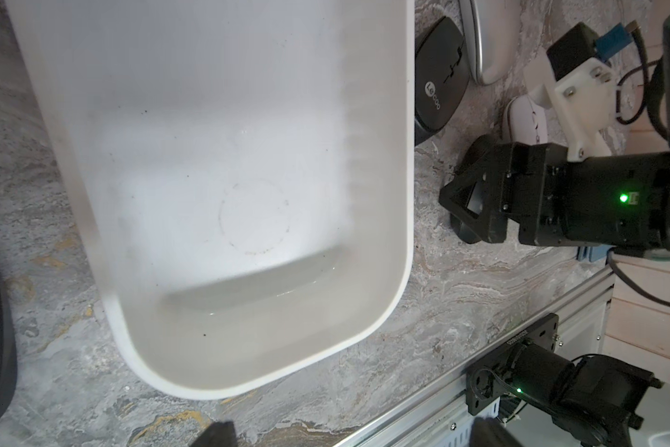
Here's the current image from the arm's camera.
> Please estimate how far the white mouse at pixel (524, 126) lies ahead of the gripper tips along its pointing axis. Reply in plain English.
Estimated 26.4 cm.
> Compared with the jaws, is the white mouse at pixel (524, 126) on the left or the right? Reply in plain English.
The answer is right.
> how much up/down does the arm need to go, in the tool frame, to face the white mouse at pixel (524, 126) straight on
Reply in plain English.
Offset is 4.7 cm up.
